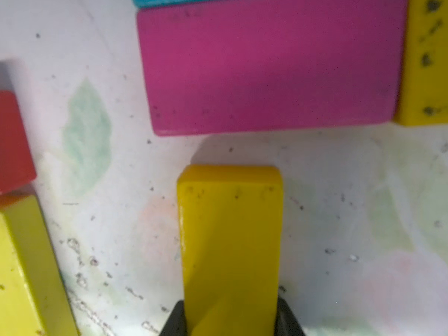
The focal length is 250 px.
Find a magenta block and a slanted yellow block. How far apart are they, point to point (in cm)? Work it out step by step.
Magenta block: at (291, 60), depth ≈ 5.9 cm
Slanted yellow block: at (229, 198), depth ≈ 6.7 cm
Gap in the image plane ≈ 3.4 cm
Depth gap = 6.7 − 5.9 = 0.8 cm
Straight-line distance = √(gap in the image plane² + depth gap²) = √(3.4² + 0.8²) = 3.5 cm
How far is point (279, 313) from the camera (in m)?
0.08
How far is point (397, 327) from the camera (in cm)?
9.0
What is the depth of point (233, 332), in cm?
7.8
